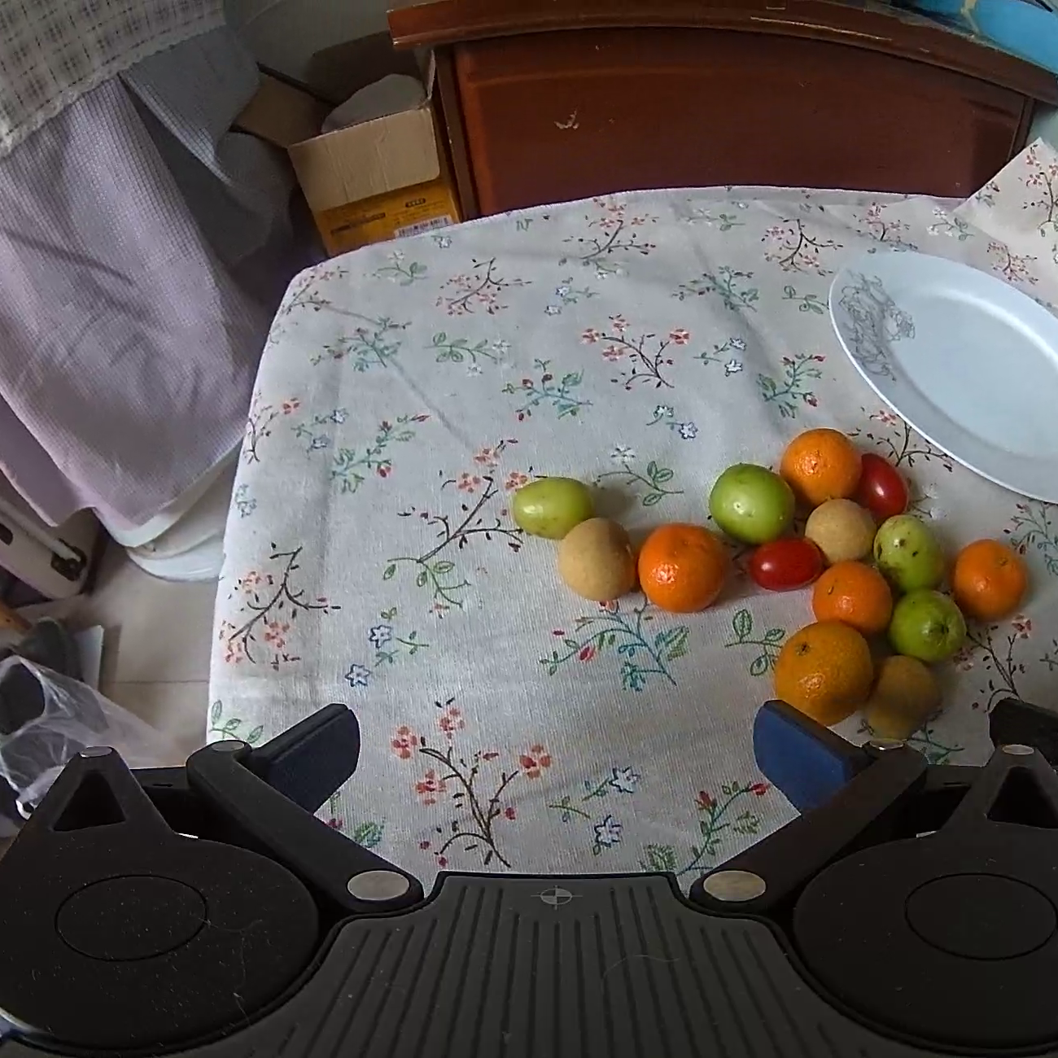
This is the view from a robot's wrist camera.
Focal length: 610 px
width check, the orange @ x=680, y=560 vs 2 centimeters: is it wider yes
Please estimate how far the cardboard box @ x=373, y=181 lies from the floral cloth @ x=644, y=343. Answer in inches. approx 12.6 inches
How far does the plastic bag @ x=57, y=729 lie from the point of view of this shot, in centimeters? 38.4 centimeters.
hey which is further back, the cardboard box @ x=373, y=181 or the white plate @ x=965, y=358 The cardboard box, it's more distant.
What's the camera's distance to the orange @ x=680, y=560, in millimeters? 200 millimeters from the camera.
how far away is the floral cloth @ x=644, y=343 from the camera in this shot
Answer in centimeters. It's about 29.2 centimeters away.
